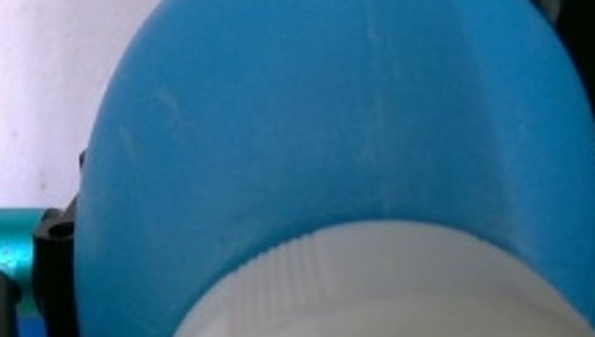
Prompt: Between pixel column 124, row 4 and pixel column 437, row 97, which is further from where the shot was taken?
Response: Ranking pixel column 437, row 97 and pixel column 124, row 4 by depth, the farther comes out as pixel column 124, row 4.

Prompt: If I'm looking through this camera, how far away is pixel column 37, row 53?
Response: Pixel column 37, row 53 has a depth from the camera of 11.5 in.

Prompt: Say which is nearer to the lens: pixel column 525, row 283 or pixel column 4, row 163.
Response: Of the two, pixel column 525, row 283 and pixel column 4, row 163, the one nearest the camera is pixel column 525, row 283.

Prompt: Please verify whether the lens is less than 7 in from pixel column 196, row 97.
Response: yes

